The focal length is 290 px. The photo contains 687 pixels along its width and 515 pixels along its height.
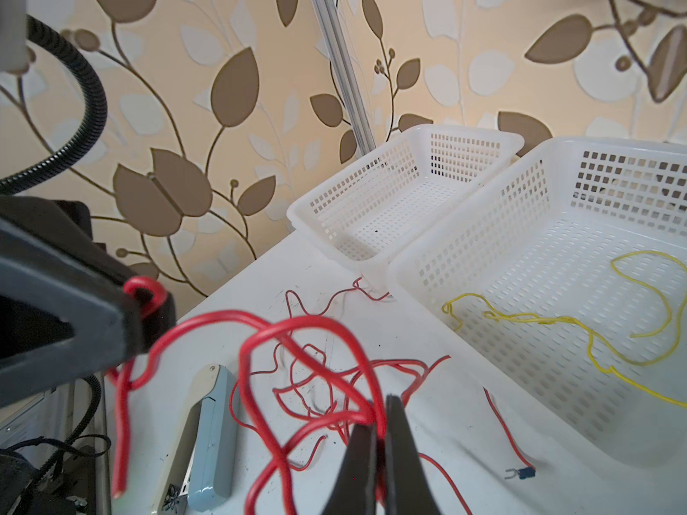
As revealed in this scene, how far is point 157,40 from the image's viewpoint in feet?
1.706

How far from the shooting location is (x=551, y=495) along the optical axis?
0.218 meters

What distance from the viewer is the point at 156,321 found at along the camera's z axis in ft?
0.310

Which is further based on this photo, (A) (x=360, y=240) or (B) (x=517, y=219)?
(A) (x=360, y=240)

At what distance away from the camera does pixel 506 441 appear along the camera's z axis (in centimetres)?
25.4

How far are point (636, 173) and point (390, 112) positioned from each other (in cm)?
50.1

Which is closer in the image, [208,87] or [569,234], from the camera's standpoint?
[569,234]

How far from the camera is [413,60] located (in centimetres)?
55.4

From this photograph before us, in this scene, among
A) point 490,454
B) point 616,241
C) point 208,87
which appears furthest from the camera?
point 208,87

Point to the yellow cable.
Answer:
(653, 252)

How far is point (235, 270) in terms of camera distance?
721 mm

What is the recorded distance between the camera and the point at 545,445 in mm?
240

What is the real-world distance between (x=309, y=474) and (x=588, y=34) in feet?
1.957

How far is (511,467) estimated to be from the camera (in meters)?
0.241

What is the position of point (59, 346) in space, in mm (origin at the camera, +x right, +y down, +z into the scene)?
(-76, 22, 90)

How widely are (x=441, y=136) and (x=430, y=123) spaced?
7.1 centimetres

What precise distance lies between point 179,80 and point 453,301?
1.934 feet

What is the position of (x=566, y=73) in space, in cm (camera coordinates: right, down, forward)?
(32.2, -24.9, 37.1)
